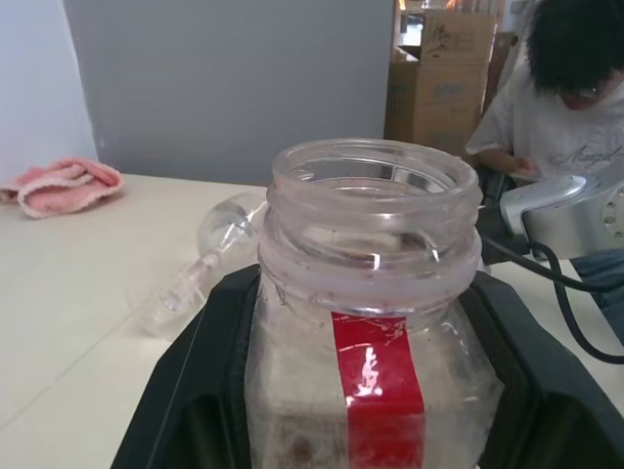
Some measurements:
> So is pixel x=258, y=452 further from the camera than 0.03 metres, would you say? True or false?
True
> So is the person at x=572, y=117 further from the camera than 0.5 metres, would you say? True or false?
True
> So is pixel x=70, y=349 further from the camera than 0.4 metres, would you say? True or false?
False
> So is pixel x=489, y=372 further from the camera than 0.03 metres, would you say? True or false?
True
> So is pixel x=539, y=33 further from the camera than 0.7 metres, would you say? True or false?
True
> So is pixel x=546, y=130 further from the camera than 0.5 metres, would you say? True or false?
True
